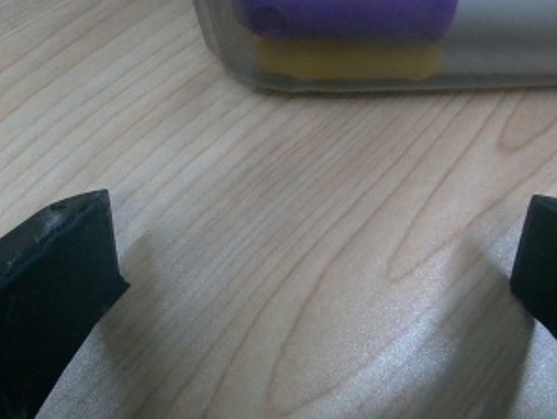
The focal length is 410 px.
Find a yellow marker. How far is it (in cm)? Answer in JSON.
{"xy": [301, 58], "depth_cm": 10.5}
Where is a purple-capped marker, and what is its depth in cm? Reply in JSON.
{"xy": [292, 2], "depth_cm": 8.6}
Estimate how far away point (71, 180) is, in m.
0.108
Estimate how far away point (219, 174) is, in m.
0.109
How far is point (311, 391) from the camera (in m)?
0.088
